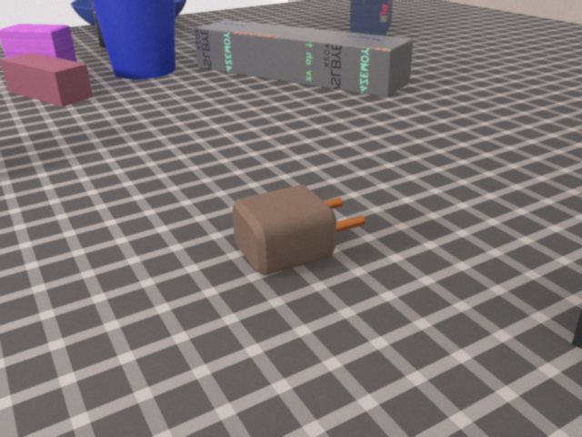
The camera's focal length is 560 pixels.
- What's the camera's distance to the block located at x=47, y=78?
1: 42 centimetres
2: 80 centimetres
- 1
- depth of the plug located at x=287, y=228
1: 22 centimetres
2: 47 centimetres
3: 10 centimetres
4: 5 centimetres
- 1
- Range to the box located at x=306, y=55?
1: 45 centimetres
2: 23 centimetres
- 1
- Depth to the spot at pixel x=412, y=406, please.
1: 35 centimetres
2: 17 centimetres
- 2
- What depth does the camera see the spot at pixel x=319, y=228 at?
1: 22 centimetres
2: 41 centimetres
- 1
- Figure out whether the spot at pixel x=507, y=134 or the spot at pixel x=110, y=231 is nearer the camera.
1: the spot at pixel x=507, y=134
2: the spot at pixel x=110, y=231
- 2
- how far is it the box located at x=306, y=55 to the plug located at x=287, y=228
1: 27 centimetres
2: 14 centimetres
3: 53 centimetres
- 1
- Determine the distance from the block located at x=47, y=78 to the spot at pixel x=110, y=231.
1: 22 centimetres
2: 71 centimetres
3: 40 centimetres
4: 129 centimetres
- 1
